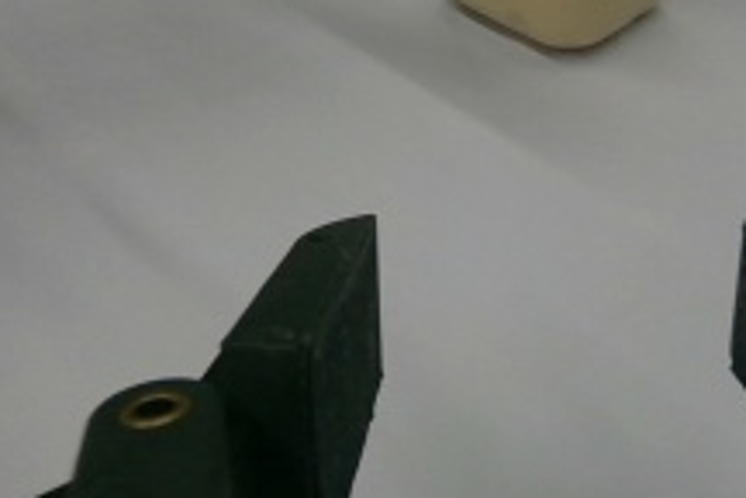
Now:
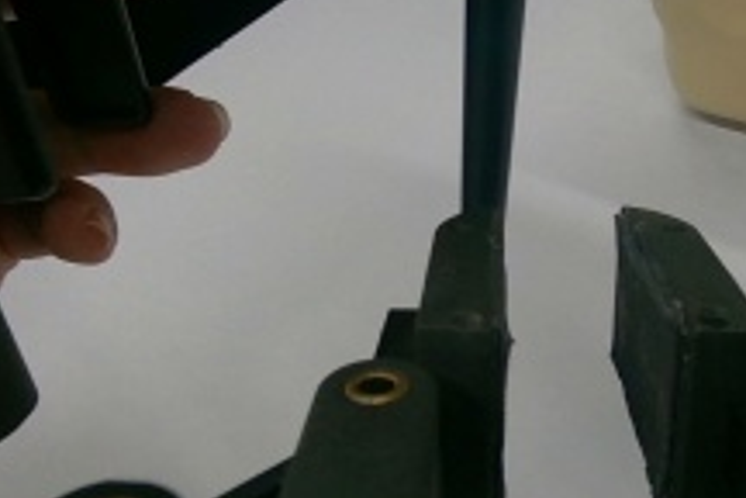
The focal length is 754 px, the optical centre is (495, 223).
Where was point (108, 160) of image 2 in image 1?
out of view
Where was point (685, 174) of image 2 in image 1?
[433, 46]
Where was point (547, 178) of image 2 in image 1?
[316, 21]
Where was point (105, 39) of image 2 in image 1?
out of view
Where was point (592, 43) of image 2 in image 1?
out of view
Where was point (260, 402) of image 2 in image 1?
out of view
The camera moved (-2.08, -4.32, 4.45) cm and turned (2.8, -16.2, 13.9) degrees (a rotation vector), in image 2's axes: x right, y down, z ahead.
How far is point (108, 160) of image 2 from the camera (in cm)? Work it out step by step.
Same point in image 1: out of view, so can't triangulate
Depth by eye: about 13.0 cm
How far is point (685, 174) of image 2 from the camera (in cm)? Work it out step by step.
Same point in image 1: (433, 46)
Lens distortion: small
With the camera's turn undone = (433, 46) rotated by (-2.8, 16.2, -13.9) degrees = (609, 77)
Shift in y = 77 - 174 = -97 px
Pixels from centre = 77 - 223 = -146 px
Depth = (focal length * move down - pixels from centre * move ahead) / shift = (754 * (-4.32) - (-146) * 4.45) / (-97) = (-3257.28 - (-649.7)) / (-97) = -2607.58 / (-97) = 26.9 cm
